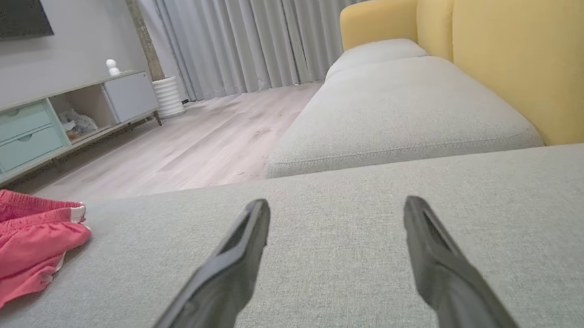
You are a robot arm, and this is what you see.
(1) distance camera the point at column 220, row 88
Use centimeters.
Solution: 404.5 cm
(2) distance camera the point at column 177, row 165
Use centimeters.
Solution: 196.2 cm
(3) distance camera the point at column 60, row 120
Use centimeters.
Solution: 250.4 cm
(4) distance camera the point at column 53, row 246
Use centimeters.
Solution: 38.6 cm
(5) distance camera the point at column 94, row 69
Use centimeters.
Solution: 298.4 cm
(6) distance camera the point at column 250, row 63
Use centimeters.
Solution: 385.2 cm
